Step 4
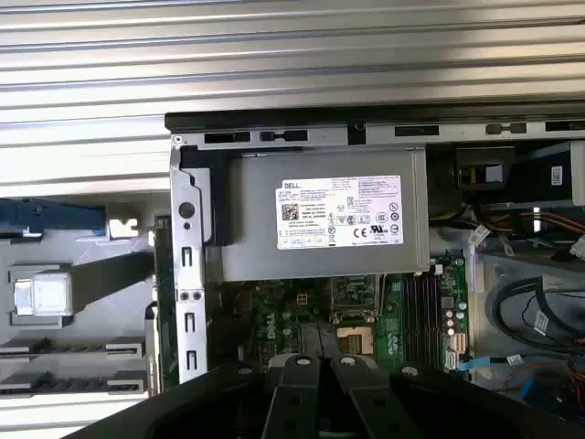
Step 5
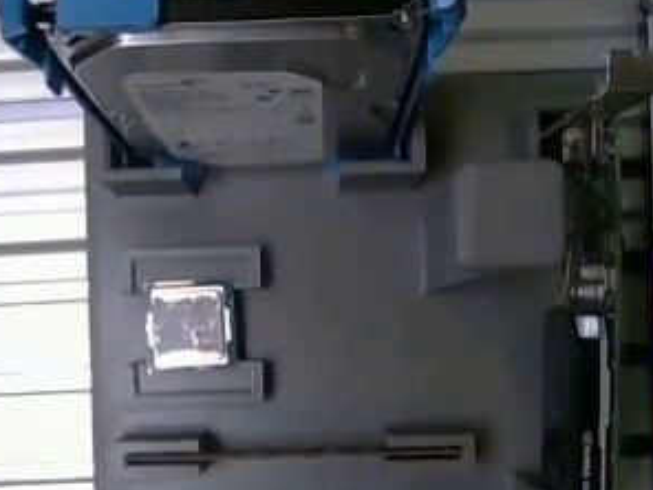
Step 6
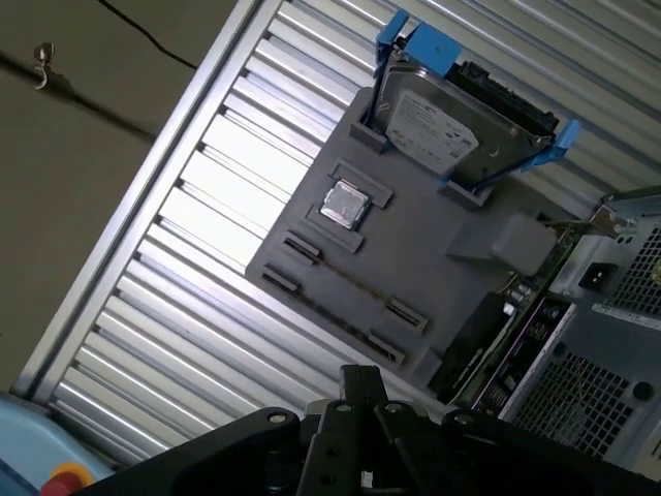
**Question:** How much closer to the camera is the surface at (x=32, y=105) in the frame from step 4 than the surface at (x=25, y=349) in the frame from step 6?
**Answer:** 790 mm

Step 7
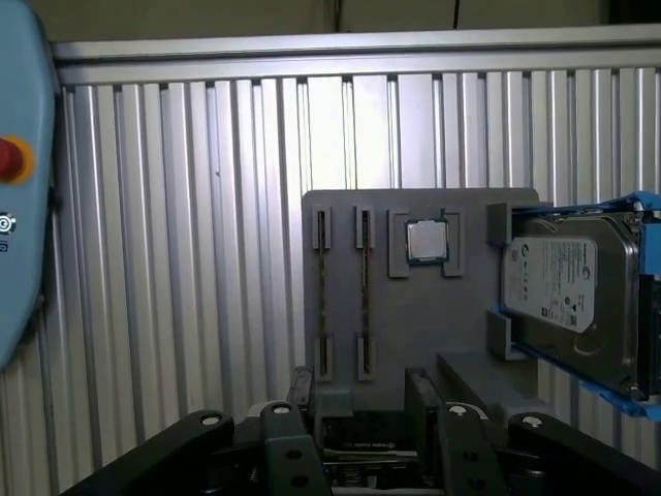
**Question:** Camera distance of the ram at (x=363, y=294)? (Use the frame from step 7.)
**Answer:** 352 mm

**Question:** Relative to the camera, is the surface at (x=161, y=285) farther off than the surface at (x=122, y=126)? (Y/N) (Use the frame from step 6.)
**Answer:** N

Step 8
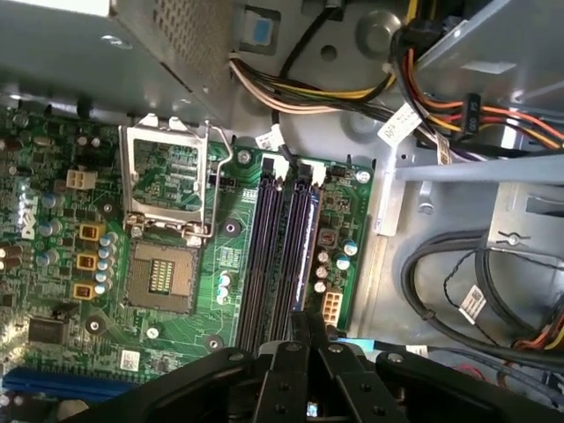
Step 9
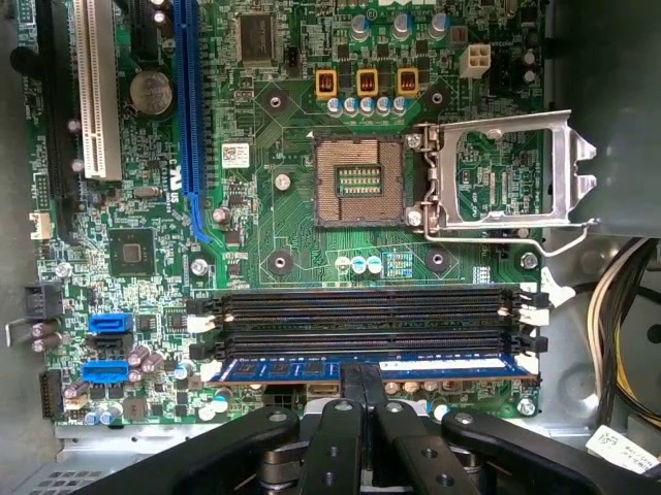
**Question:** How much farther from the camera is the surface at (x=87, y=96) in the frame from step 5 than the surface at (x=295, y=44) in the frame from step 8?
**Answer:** 68 mm

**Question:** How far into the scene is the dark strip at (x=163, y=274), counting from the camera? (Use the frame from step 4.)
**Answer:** 305 mm

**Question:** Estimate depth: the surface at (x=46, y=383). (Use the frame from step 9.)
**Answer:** 200 mm

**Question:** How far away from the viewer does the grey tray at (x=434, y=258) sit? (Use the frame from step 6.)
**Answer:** 366 mm

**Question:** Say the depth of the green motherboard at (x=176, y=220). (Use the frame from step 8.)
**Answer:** 204 mm

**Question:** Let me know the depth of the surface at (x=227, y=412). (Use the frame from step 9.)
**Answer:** 202 mm

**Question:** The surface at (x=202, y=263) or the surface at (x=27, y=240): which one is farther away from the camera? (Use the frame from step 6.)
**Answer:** The surface at (x=27, y=240)

